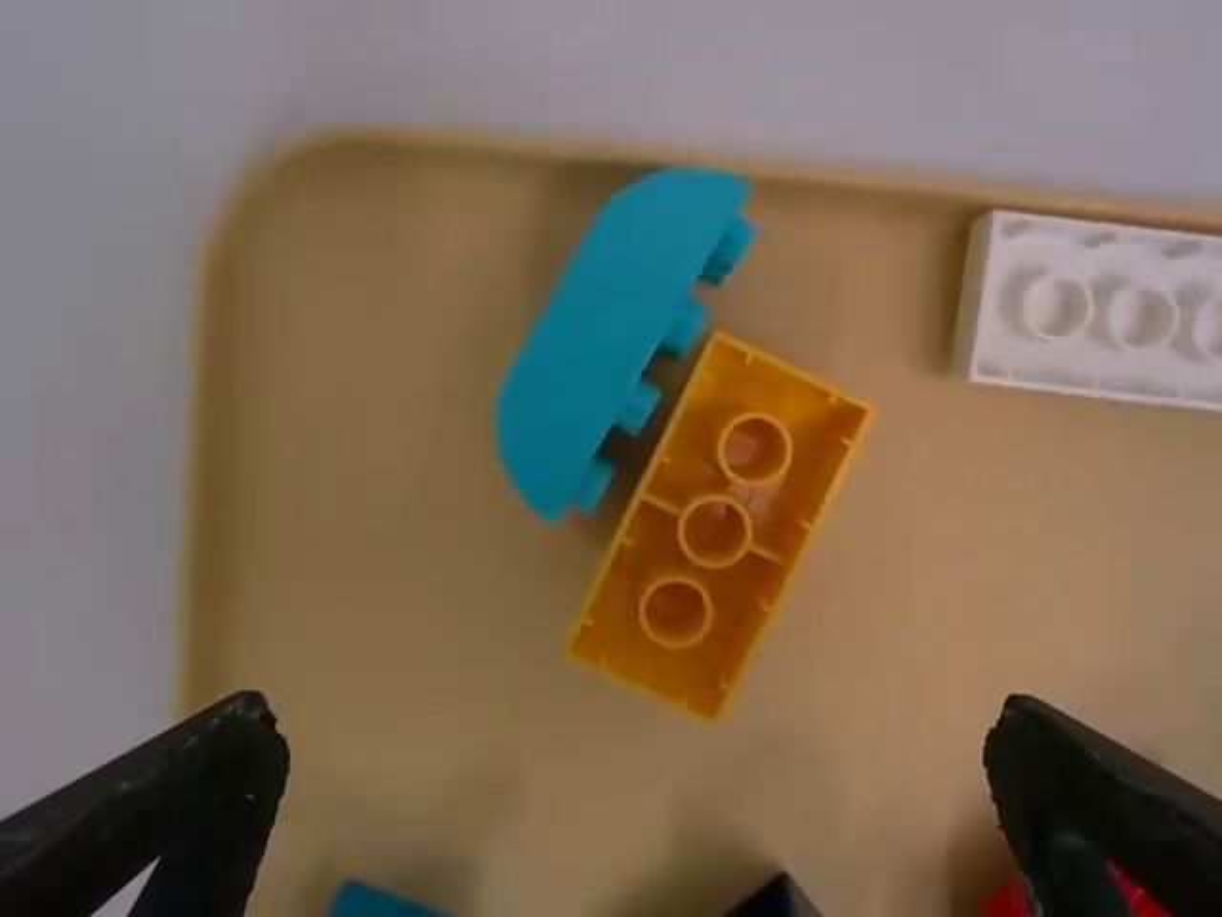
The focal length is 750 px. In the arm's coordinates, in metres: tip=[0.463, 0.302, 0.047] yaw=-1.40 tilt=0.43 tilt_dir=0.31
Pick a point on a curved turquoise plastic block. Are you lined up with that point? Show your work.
Curved turquoise plastic block: at (602, 344)
Going straight down, the gripper lands at: (646, 645)
Error right in the image ≈ -0.006 m
Error up in the image ≈ 0.054 m
Image right, in the arm's axes = (cos(yaw), sin(yaw)) = (cos(-1.40), sin(-1.40)) = (0.170, -0.985)
Image up, in the arm's axes = (-sin(yaw), cos(yaw)) = (0.985, 0.170)
Move = error right × image right + error up × image up = -0.006 × (0.170, -0.985) + 0.054 × (0.985, 0.170) = (0.052, 0.015) m
New position = tip + move = (0.463, 0.302) + (0.052, 0.015) = (0.515, 0.317) m
Length of the move = √(0.052² + 0.015²) = 0.054 m
Lined up (within 0.02 m)? 0.054 ≥ 0.02, so no
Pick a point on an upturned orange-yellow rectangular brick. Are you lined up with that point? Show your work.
Upturned orange-yellow rectangular brick: at (716, 533)
Going straight down, the gripper lands at: (646, 645)
Error right in the image ≈ 0.014 m
Error up in the image ≈ 0.021 m
Image right, in the arm's axes = (cos(yaw), sin(yaw)) = (cos(-1.40), sin(-1.40)) = (0.170, -0.985)
Image up, in the arm's axes = (-sin(yaw), cos(yaw)) = (0.985, 0.170)
Move = error right × image right + error up × image up = 0.014 × (0.170, -0.985) + 0.021 × (0.985, 0.170) = (0.023, -0.010) m
New position = tip + move = (0.463, 0.302) + (0.023, -0.010) = (0.486, 0.292) m
Length of the move = √(0.023² + (-0.010)²) = 0.025 m
Lined up (within 0.02 m)? 0.025 ≥ 0.02, so no
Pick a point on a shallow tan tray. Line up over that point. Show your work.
Shallow tan tray: at (384, 497)
Going straight down, the gripper lands at: (646, 645)
Error right in the image ≈ -0.056 m
Error up in the image ≈ 0.027 m
Image right, in the arm's axes = (cos(yaw), sin(yaw)) = (cos(-1.40), sin(-1.40)) = (0.170, -0.985)
Image up, in the arm's axes = (-sin(yaw), cos(yaw)) = (0.985, 0.170)
Move = error right × image right + error up × image up = -0.056 × (0.170, -0.985) + 0.027 × (0.985, 0.170) = (0.017, 0.060) m
New position = tip + move = (0.463, 0.302) + (0.017, 0.060) = (0.480, 0.362) m
Length of the move = √(0.017² + 0.060²) = 0.062 m
Lined up before moving (within 0.02 m)? 0.062 ≥ 0.02, so no
